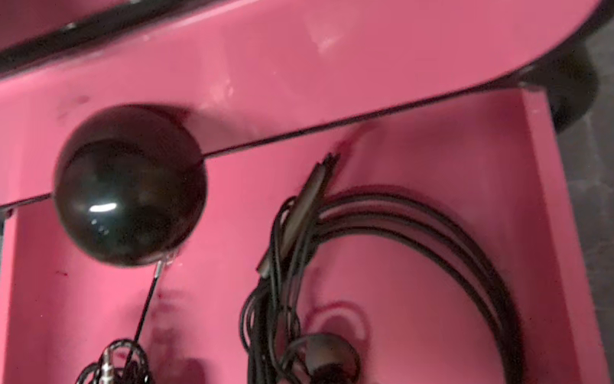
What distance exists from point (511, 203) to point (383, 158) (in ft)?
0.129

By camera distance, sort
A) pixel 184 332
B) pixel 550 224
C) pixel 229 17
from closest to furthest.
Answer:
pixel 229 17 → pixel 550 224 → pixel 184 332

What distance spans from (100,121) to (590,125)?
14.8 cm

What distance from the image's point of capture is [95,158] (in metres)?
0.092

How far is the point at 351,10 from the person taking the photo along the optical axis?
7.9cm

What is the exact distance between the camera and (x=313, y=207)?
16.6 centimetres

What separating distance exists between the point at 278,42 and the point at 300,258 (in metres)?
0.092

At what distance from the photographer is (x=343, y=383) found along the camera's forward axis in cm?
15.7

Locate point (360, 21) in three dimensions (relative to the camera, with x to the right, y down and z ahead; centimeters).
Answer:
(0.8, -2.6, 8.3)

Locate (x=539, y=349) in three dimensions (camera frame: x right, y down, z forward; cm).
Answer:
(6.0, 3.7, 14.9)

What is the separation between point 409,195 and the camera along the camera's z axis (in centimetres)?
16.8

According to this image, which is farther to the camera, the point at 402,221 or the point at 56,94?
the point at 402,221

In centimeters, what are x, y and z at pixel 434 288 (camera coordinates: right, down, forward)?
(3.7, 2.5, 16.1)

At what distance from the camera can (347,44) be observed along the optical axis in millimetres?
89

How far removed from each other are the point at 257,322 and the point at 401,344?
4.3cm

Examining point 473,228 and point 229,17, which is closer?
point 229,17

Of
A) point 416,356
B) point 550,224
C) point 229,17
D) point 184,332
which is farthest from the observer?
point 184,332

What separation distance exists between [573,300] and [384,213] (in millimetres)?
56

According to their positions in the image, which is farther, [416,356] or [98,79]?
[416,356]

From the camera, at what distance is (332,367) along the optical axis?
0.158 m

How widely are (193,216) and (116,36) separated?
1.49 inches

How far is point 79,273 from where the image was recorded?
0.624ft

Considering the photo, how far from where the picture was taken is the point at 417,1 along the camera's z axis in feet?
0.263
